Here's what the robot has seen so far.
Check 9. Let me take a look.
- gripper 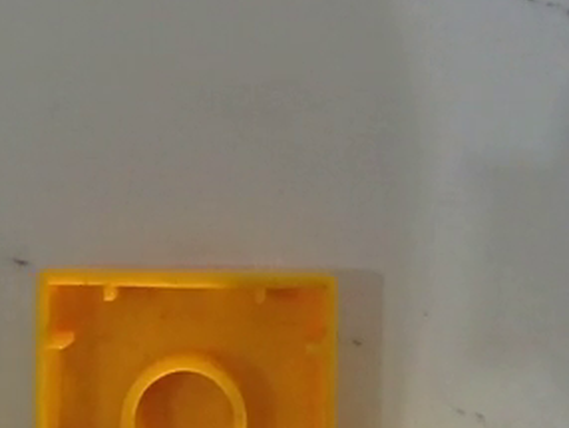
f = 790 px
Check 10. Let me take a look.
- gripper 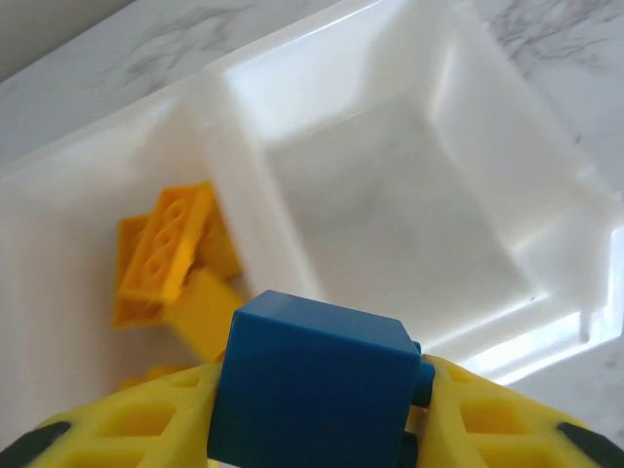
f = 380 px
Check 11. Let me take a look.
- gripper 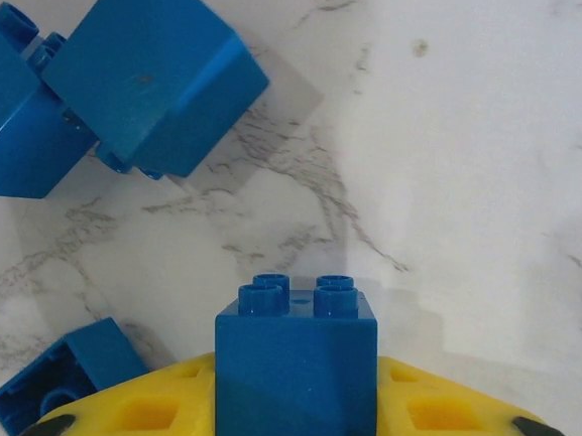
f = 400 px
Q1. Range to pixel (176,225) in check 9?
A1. The camera is 9.5 centimeters from pixel (176,225) in check 9.

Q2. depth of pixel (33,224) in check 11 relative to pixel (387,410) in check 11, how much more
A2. Estimated 6.4 centimeters.

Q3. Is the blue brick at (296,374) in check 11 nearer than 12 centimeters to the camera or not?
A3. Yes

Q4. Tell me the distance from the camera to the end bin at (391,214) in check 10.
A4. That's 22.3 centimeters.

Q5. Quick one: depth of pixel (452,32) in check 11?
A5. About 10.6 centimeters from the camera.

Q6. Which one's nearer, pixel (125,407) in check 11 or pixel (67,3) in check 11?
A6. Pixel (125,407) in check 11.

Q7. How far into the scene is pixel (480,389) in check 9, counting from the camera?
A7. Depth: 9.8 centimeters.

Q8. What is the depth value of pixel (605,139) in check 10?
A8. 21.7 centimeters.

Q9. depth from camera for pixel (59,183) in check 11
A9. I'd say 12.8 centimeters.

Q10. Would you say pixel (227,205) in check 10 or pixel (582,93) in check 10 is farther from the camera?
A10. Probably pixel (582,93) in check 10.

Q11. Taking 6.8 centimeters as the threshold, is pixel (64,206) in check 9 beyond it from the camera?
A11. Yes

